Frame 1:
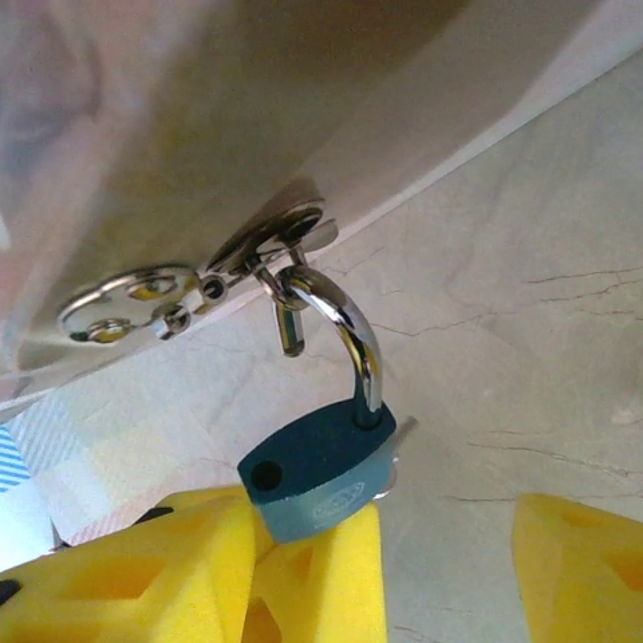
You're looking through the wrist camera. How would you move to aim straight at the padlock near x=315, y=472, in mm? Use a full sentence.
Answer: Lining up the fingers on the padlock near x=315, y=472 means moving them 10 millimetres left and 20 millimetres up.
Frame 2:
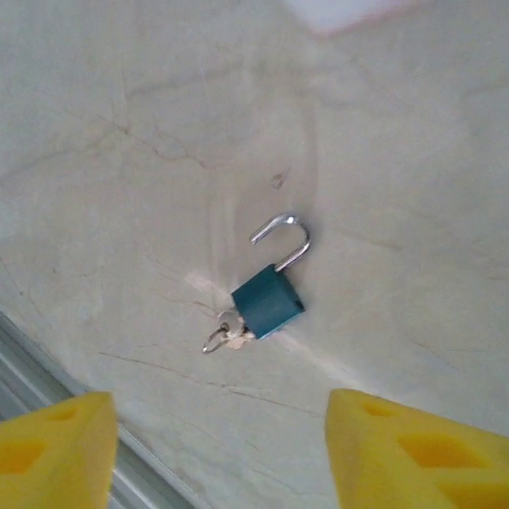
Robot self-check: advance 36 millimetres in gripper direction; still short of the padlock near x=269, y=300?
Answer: yes
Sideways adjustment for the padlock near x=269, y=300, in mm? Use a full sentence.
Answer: Compared with the fingertips, the padlock near x=269, y=300 sits off to the side by 22 millimetres right.
